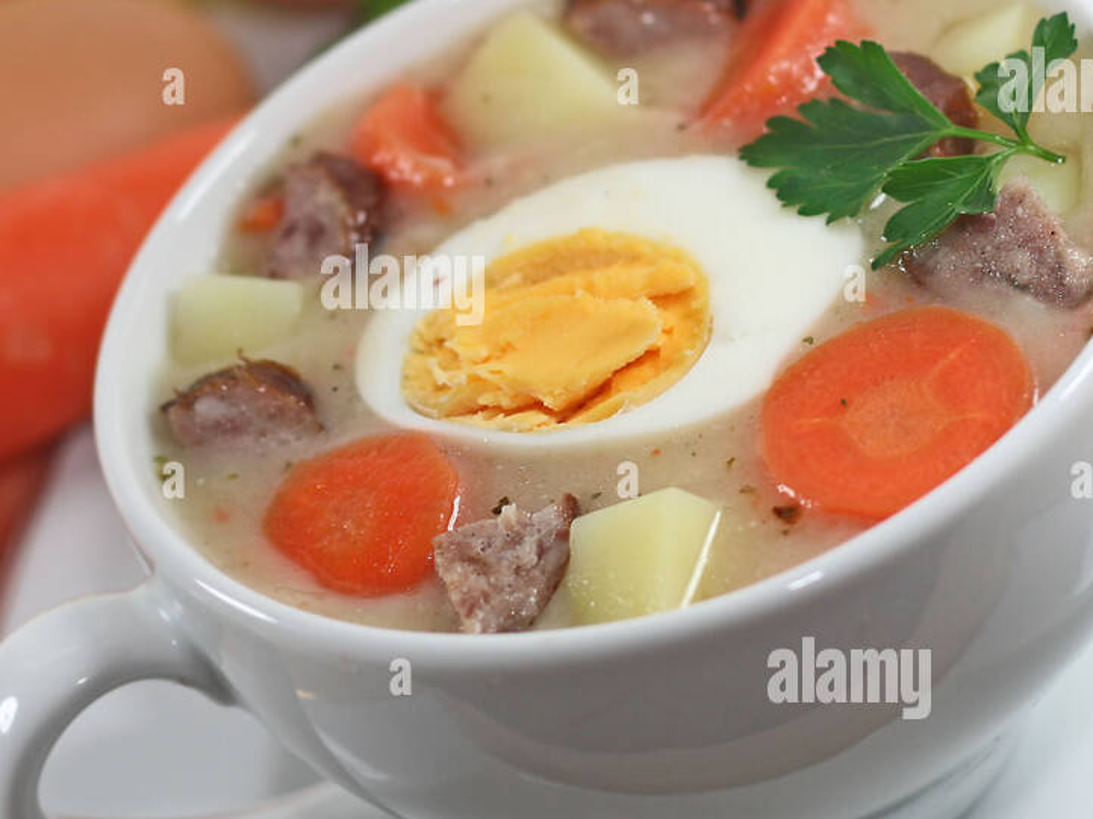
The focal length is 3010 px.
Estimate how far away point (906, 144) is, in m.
0.30
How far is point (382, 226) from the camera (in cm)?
33.7
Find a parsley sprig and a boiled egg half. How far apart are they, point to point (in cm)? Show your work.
Parsley sprig: pixel (901, 140), depth ≈ 30.3 cm
Boiled egg half: pixel (604, 305), depth ≈ 31.2 cm
Difference in the image plane ≈ 3.4 cm
Depth difference = 31.2 - 30.3 = 0.9 cm
Distance = √(difference in the image plane² + depth difference²) = √(3.4² + 0.9²) = 3.5 cm
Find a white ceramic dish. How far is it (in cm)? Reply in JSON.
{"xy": [683, 675], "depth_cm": 27.0}
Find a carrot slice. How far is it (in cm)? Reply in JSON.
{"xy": [893, 409], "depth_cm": 28.6}
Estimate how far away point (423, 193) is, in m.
0.34
